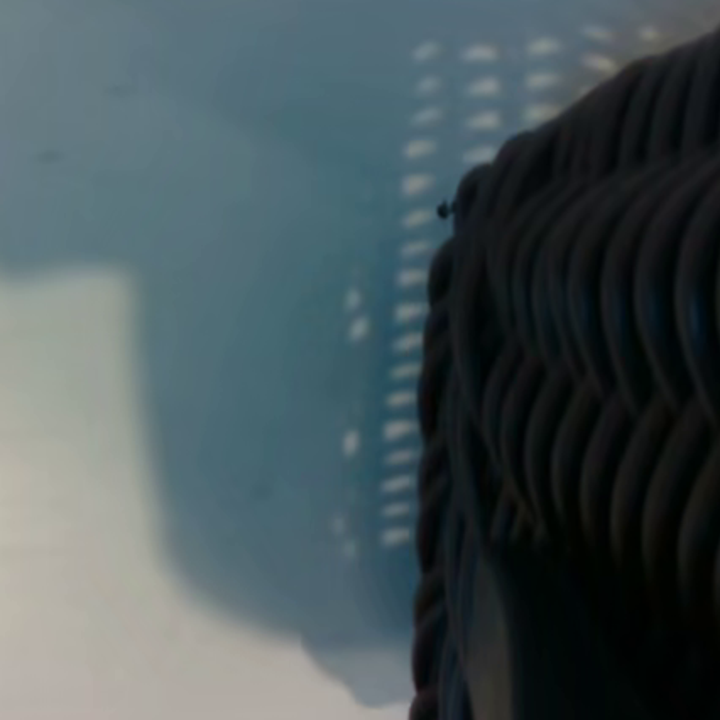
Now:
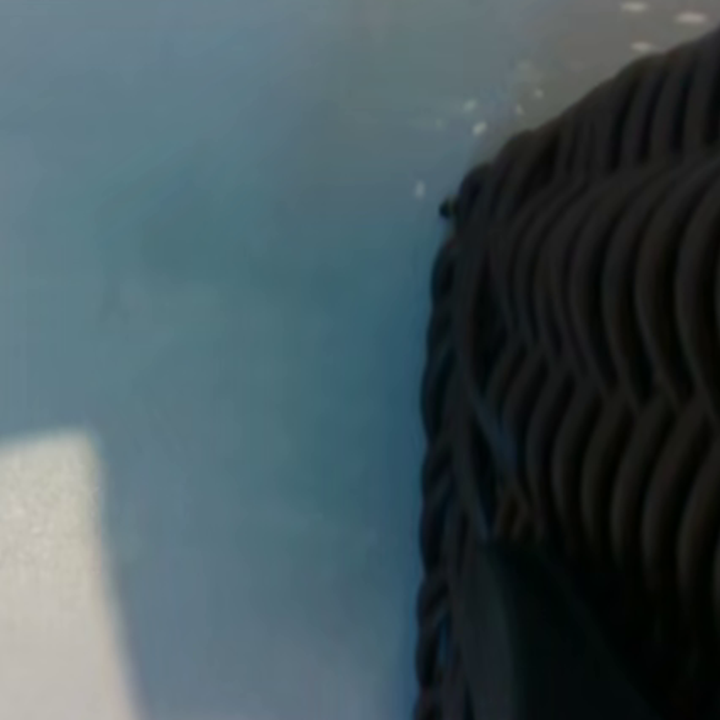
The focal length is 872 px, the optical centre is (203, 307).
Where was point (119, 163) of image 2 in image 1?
out of view
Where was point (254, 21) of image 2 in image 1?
out of view
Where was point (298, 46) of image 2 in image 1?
out of view
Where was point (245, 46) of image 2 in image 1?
out of view
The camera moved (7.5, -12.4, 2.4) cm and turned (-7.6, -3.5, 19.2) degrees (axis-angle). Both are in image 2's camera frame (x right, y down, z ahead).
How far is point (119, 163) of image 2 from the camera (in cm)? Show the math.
In image 1: out of view, so can't triangulate
Depth by eye ≈ 12.8 cm
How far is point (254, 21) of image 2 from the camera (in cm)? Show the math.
In image 1: out of view, so can't triangulate
Depth by eye ≈ 12.8 cm
